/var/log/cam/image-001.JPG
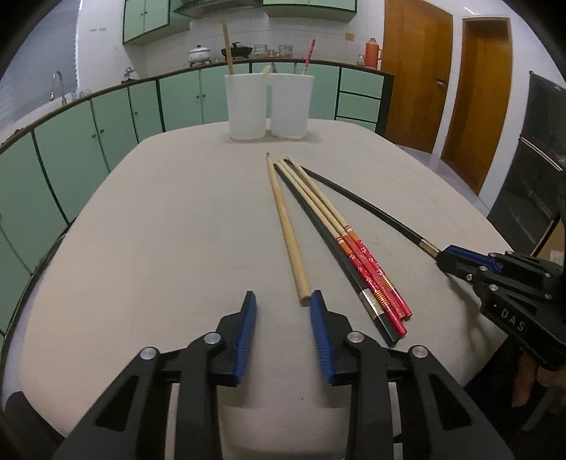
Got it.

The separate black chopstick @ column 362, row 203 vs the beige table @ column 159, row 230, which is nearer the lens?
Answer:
Going with the beige table.
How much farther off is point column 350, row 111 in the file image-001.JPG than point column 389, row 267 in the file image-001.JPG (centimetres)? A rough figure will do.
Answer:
Estimated 139 cm.
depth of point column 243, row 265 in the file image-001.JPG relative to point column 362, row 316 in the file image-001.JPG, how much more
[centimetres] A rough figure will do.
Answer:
Approximately 3 cm.
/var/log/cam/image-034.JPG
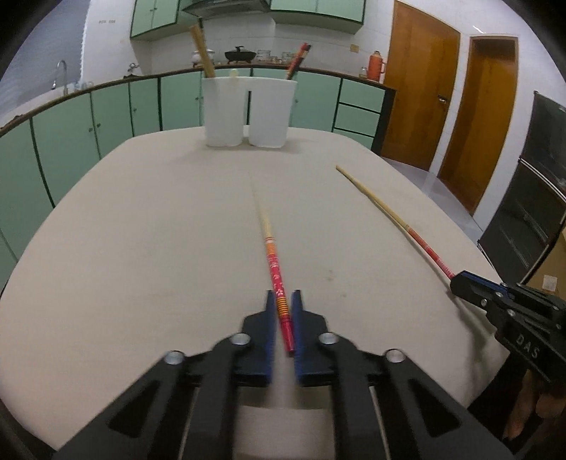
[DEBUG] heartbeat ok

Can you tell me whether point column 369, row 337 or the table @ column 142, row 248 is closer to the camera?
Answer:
That would be point column 369, row 337.
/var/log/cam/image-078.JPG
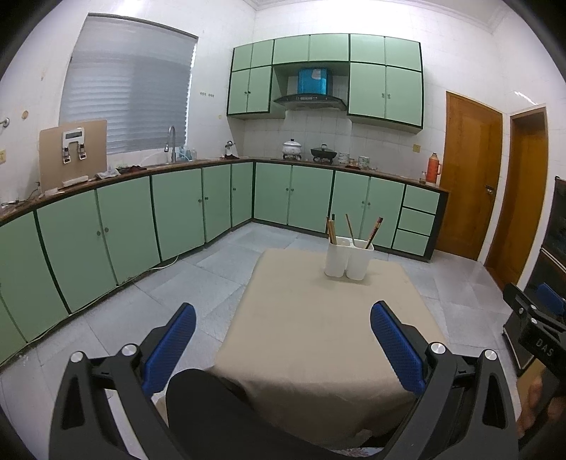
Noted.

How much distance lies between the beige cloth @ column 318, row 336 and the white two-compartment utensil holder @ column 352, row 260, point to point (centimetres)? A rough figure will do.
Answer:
Looks like 31 cm.
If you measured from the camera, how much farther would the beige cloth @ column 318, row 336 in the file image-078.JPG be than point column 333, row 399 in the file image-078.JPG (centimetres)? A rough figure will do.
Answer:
It's 13 cm farther away.
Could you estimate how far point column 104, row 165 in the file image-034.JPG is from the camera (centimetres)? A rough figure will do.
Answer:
That's 27 cm.
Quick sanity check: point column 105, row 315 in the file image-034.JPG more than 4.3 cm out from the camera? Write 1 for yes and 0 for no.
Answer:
1
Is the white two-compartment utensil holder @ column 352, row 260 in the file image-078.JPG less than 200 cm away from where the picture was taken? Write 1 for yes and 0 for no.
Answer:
1
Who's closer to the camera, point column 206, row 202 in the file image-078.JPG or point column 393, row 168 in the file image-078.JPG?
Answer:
Point column 206, row 202 in the file image-078.JPG.
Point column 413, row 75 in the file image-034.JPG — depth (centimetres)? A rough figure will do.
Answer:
150 cm, roughly.
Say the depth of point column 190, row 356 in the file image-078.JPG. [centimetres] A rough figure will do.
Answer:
Approximately 88 cm.
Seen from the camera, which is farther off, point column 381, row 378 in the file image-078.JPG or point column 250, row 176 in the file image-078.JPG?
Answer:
Looks like point column 250, row 176 in the file image-078.JPG.
